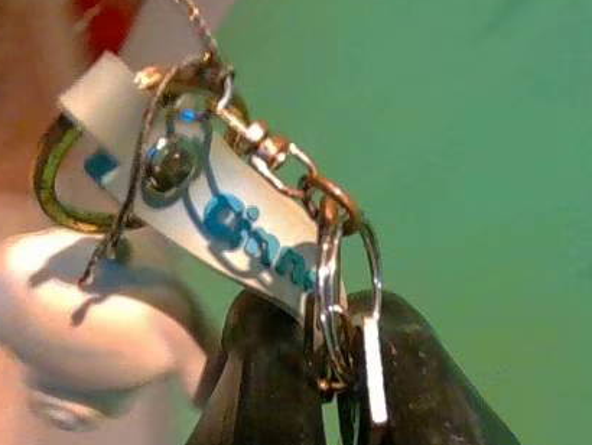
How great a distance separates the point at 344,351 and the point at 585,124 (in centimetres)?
12.1

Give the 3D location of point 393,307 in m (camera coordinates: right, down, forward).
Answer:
(0.013, 0.012, 0.080)

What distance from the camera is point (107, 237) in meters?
0.089

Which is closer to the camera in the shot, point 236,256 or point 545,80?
point 236,256

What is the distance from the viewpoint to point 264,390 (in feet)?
0.221

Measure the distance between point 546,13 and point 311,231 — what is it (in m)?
0.144

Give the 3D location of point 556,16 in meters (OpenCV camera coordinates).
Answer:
(0.079, -0.062, 0.182)

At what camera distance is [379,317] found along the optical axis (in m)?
0.078

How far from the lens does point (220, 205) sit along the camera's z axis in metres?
0.080

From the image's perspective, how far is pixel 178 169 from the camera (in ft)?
0.258

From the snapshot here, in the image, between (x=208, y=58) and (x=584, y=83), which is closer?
(x=208, y=58)

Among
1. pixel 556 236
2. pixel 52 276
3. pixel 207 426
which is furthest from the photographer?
pixel 556 236

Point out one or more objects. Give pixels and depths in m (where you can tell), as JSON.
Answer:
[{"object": "key ring", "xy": [328, 286]}, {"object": "white blue-printed tag", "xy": [207, 220], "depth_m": 0.080}, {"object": "small white charm", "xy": [72, 328], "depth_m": 0.092}]

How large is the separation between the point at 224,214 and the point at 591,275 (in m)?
0.108

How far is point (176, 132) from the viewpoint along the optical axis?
0.078 m

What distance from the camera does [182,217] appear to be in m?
0.079

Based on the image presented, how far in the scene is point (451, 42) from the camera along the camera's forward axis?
21.5 centimetres
